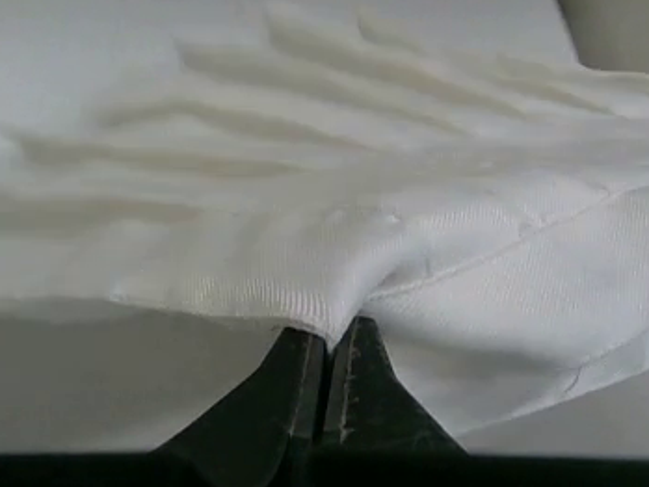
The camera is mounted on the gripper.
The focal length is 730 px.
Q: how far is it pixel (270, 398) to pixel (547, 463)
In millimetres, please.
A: I'd say 67 mm.
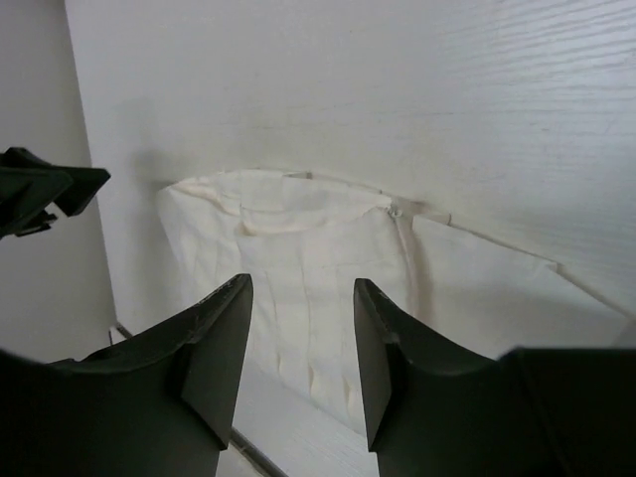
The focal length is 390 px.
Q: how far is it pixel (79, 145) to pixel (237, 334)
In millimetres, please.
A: I'd say 778 mm.
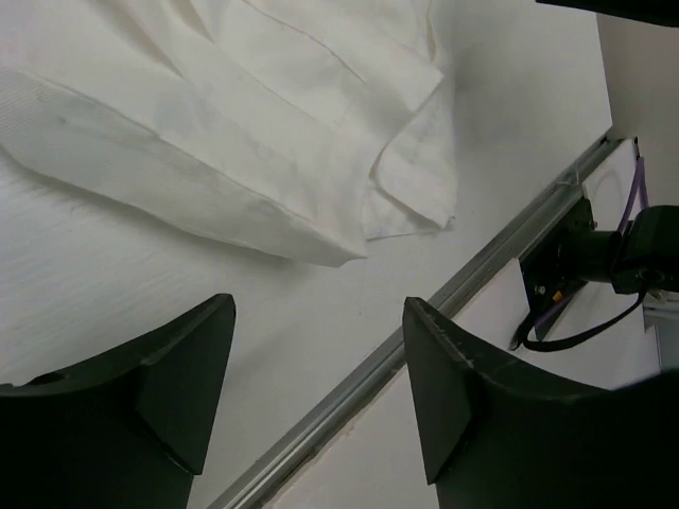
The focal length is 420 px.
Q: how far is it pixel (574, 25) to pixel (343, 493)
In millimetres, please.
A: I'd say 603 mm.
